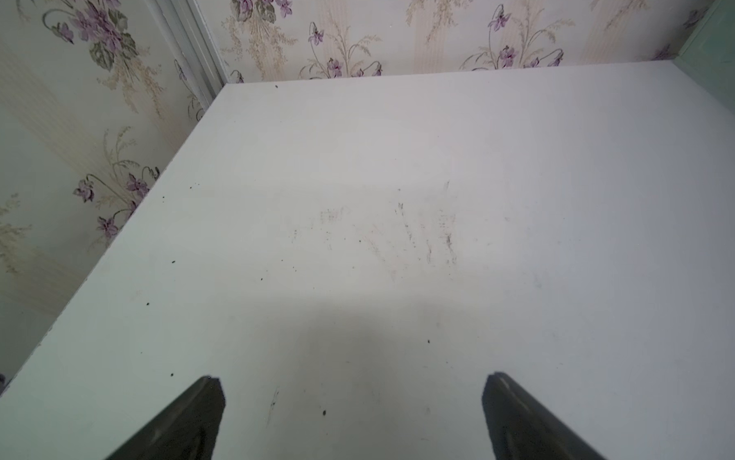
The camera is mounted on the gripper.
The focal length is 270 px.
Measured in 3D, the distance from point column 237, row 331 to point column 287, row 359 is 4.3cm.
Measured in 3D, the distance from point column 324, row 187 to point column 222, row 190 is 10.5cm.
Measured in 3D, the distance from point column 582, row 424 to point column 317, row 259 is 18.0cm.
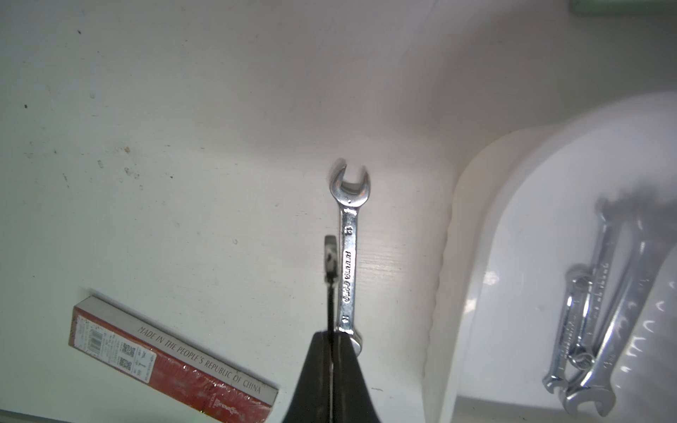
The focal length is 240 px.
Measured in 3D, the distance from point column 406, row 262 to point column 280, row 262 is 9.4cm.
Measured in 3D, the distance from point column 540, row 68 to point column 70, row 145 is 31.3cm.
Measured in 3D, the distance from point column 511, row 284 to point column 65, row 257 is 36.3cm.
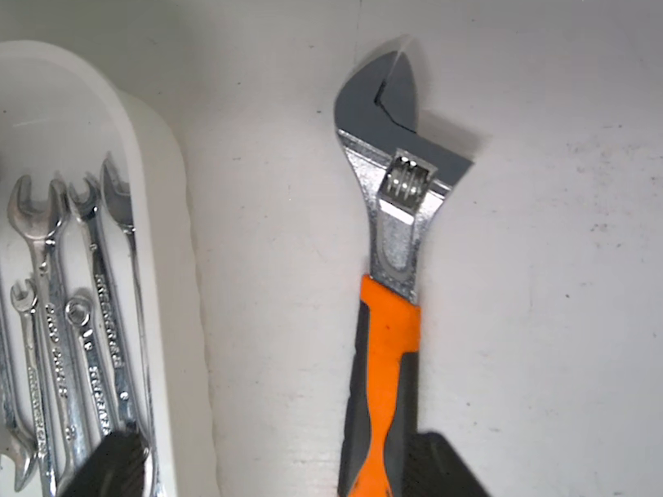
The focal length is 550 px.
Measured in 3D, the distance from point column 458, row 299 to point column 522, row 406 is 4.2cm.
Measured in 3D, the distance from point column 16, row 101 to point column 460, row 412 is 22.5cm.
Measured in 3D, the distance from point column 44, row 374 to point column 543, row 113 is 23.7cm.
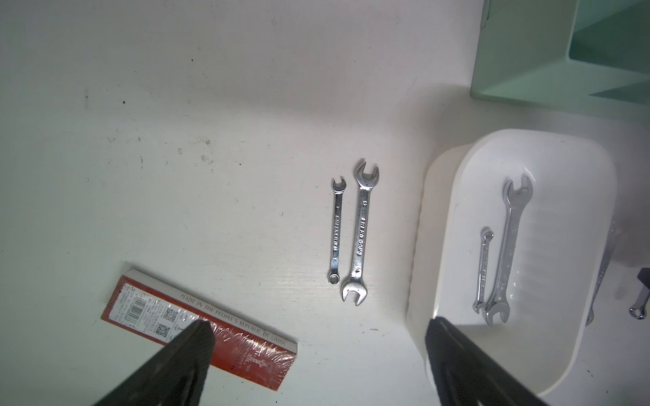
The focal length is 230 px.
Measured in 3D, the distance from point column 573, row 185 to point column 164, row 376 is 35.4cm.
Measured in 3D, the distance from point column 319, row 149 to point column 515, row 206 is 24.0cm.
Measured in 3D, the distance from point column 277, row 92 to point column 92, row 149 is 18.0cm.
